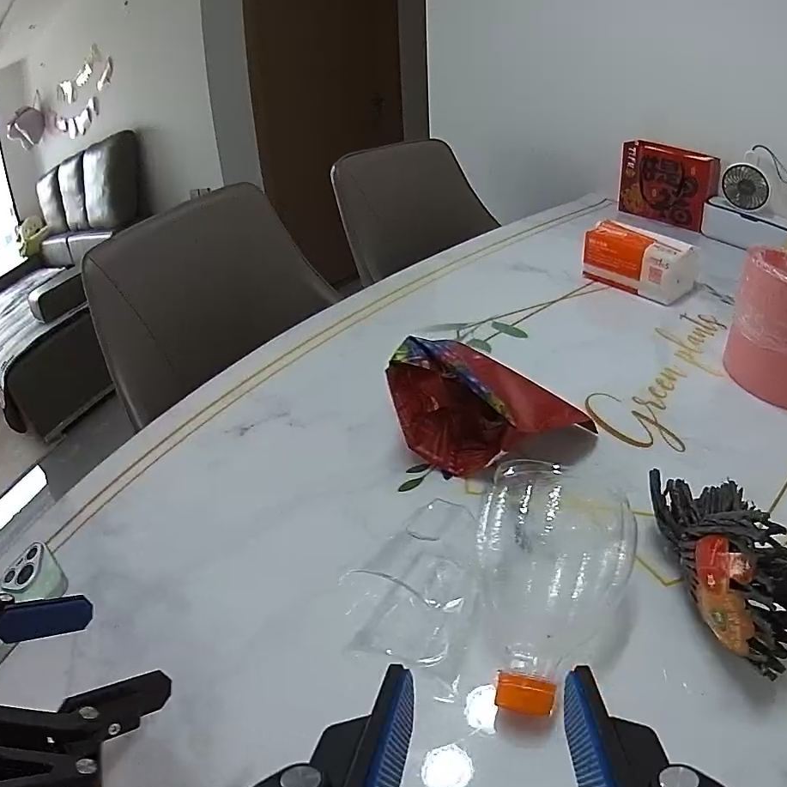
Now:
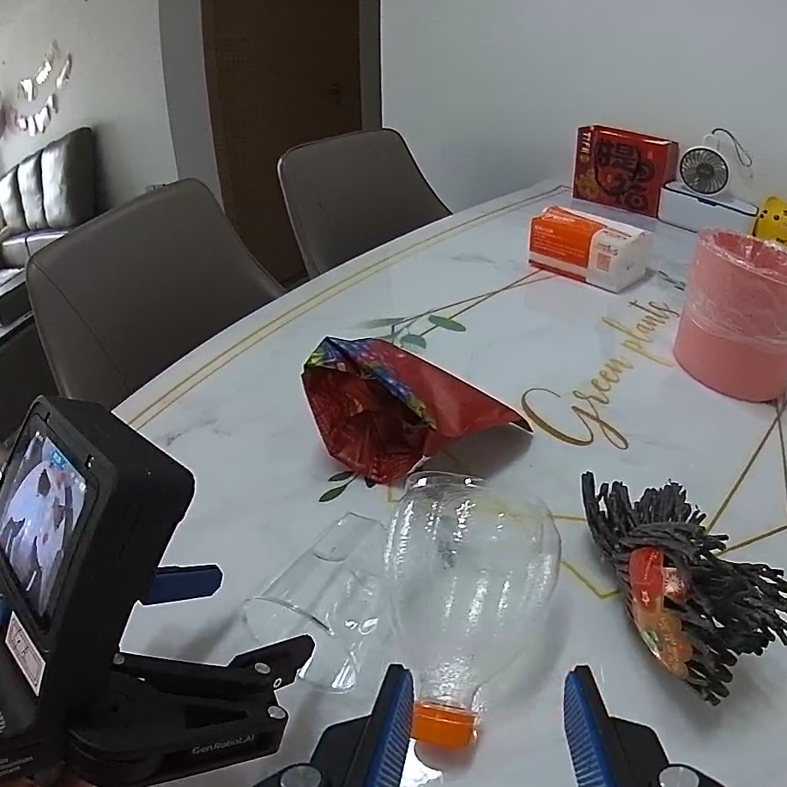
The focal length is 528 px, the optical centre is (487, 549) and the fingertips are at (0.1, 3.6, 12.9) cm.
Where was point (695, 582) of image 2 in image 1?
[759, 564]
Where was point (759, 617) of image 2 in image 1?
out of view
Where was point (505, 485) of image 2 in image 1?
[577, 479]
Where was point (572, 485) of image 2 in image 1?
[637, 482]
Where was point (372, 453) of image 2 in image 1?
[449, 447]
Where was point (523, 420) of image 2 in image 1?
[589, 422]
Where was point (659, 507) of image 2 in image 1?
[718, 503]
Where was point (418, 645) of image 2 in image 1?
[502, 624]
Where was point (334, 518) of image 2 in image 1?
[420, 504]
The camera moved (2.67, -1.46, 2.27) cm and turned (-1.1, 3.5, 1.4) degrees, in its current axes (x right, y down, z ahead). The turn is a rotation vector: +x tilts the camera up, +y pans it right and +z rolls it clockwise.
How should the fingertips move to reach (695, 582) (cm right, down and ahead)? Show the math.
Same point in image 1: (759, 564)
Lens distortion: large, but it has little effect on this depth
Corrected for the turn = (759, 564) rotated by (1.1, -3.5, -1.4) degrees = (719, 548)
Parallax in y = 548 - 582 = -34 px
Pixels from centre = 548 - 549 = -1 px
Depth = (focal length · move down - pixels from centre · move ahead) / parallax = (528 · (-1.46) - (-1) · 2.27) / (-34) = (-770.88 - (-2.27)) / (-34) = -768.61 / (-34) = 22.6 cm
Right of the camera ≈ 9.5 cm
Down from the camera ≈ 1.5 cm
Offset = (right, down, depth) - fingertips = (9.5, 1.5, 22.6) - (0.1, 3.6, 12.9) = (9.4, -2.1, 9.7) cm
Between the fingers? no
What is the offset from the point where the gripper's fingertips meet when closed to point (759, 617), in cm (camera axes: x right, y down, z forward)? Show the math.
Same point in image 1: out of view, so can't triangulate
Depth ≈ 20.6 cm
Right of the camera ≈ 11.8 cm
Down from the camera ≈ 2.9 cm
Offset = (right, down, depth) - fingertips = (11.8, 2.9, 20.6) - (0.1, 3.6, 12.9) = (11.7, -0.7, 7.7) cm
Between the fingers? no
